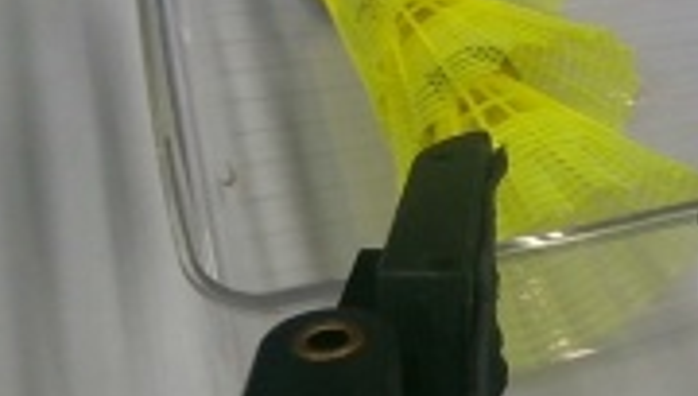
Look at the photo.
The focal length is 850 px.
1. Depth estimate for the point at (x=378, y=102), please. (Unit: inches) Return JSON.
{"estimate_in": 7.6}
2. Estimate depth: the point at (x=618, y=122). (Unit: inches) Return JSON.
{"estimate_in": 7.4}
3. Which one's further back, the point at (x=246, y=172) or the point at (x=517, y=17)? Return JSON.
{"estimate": "point at (x=246, y=172)"}
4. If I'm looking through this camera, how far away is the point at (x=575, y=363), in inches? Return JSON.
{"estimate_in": 8.0}
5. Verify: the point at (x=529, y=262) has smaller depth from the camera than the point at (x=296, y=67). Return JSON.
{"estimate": true}
